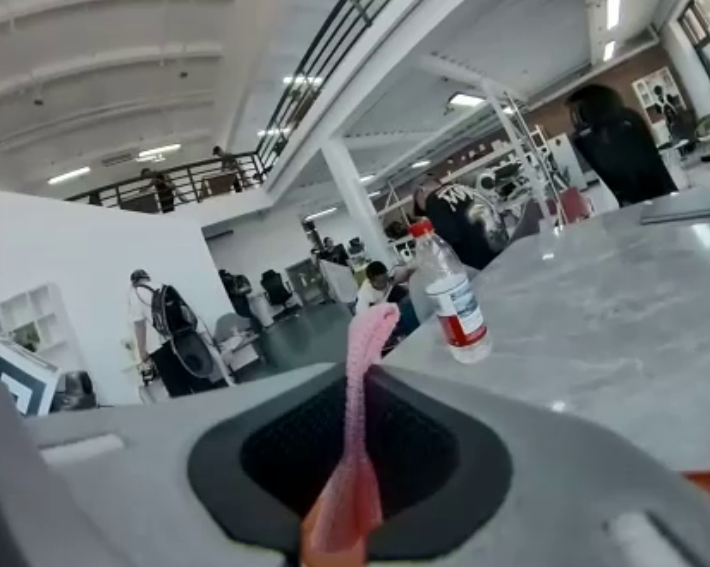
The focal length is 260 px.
What's the camera's distance to the cloth located at column 368, row 330? No need to be exact. Reply in plain English.
Looks like 11 centimeters.

Measure the cloth located at column 368, row 330 to the spot at pixel column 361, row 54, straight line. No need to be exact. Reply in plain English.
Straight line: 302 centimeters.

Distance from the spot at pixel column 444, row 140 to the spot at pixel column 215, row 342? No need to be exact. Reply in plain English.
That's roughly 340 centimeters.

What's the distance to the spot at pixel column 401, row 358 from the camera position? No need to be exact. Reply in plain English.
Its depth is about 49 centimeters.

Range to the spot at pixel column 415, row 43? No need to be exact. Reply in plain English.
169 centimeters.

Which sits further from the lens, the spot at pixel column 215, row 342 or the spot at pixel column 444, row 140? Reply in plain English.
It would be the spot at pixel column 215, row 342.

Does the spot at pixel column 241, row 322 or the spot at pixel column 361, row 54 sit farther from the camera? Reply in plain English.
That's the spot at pixel column 241, row 322.

How far from the camera would you say the spot at pixel column 465, row 117 is? No need to be exact. Reply in plain English.
Maybe 196 centimeters.

